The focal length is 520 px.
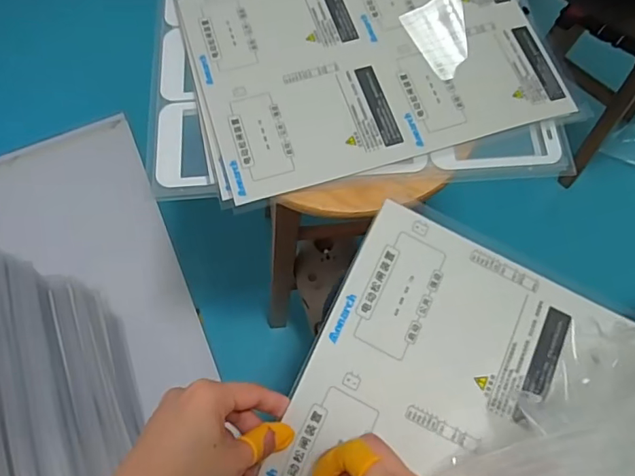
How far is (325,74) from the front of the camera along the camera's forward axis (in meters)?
0.550

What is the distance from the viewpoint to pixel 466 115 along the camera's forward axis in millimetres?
529

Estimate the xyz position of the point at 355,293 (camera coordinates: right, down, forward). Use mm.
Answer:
(30, 43, 409)

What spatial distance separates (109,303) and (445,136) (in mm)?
842

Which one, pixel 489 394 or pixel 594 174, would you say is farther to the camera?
pixel 594 174

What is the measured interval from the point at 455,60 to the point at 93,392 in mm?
713

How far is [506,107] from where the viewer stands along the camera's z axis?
53.2 centimetres

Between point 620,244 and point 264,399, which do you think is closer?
point 264,399

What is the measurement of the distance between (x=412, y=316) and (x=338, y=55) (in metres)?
0.303

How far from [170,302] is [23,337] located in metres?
0.438

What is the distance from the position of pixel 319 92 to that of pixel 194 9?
18.2 centimetres

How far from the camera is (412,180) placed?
51.0 cm

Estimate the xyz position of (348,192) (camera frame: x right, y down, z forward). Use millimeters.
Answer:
(30, -45, 506)

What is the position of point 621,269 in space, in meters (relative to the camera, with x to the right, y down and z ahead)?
(0.735, 0.075, 1.245)

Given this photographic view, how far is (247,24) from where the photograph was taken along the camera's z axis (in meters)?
0.575

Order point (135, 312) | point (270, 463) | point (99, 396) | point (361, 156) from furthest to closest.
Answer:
1. point (135, 312)
2. point (99, 396)
3. point (361, 156)
4. point (270, 463)

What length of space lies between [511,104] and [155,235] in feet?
2.795

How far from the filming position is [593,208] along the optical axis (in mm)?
1211

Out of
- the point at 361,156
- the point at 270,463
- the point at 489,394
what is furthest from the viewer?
the point at 361,156

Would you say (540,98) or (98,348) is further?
(98,348)

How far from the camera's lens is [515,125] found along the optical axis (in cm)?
52.8

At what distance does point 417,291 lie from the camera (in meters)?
0.418

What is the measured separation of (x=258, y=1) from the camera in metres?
0.584
